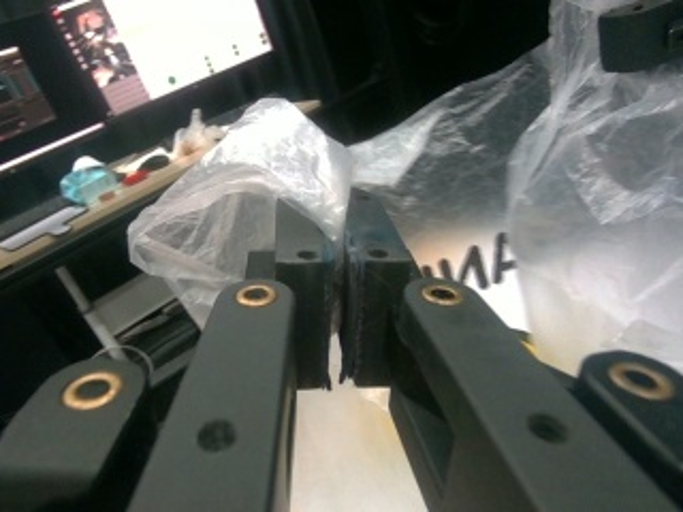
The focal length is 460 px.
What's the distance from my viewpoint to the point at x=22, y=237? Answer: Approximately 1.04 metres.
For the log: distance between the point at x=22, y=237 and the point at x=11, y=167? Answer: roughly 0.35 metres
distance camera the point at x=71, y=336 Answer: It's 1.46 metres away.
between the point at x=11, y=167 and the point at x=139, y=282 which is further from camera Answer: The point at x=139, y=282 is the more distant one.
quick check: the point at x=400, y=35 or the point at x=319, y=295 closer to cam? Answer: I'd say the point at x=319, y=295.
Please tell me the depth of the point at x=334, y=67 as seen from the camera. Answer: Close to 1.41 metres.
